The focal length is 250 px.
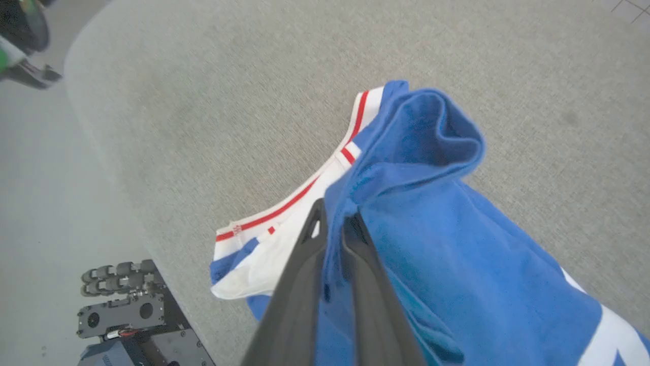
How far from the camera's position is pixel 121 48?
0.297m

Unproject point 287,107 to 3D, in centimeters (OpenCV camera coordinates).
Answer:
(-3.4, -6.7, 22.4)

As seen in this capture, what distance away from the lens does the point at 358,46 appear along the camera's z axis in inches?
9.07

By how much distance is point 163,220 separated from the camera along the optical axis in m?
0.230

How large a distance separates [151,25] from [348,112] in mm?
281

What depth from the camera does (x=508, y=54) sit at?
20.9 centimetres

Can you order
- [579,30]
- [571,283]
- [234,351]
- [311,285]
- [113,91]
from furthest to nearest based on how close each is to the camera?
1. [113,91]
2. [579,30]
3. [234,351]
4. [571,283]
5. [311,285]

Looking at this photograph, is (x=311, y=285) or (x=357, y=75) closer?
(x=311, y=285)

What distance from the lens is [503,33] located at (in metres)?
0.217

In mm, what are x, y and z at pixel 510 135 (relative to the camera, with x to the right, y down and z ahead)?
(140, -35, 187)

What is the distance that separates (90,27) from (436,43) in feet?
1.502

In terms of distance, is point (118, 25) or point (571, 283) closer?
point (571, 283)

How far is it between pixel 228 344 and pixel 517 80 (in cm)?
31.0

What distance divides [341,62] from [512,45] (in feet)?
0.489

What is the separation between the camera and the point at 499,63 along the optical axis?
0.207 meters

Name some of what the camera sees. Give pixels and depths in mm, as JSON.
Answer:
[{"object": "garment", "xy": [457, 244], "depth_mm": 148}]

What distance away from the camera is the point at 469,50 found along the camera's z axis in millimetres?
214

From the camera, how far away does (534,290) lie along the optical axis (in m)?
0.143
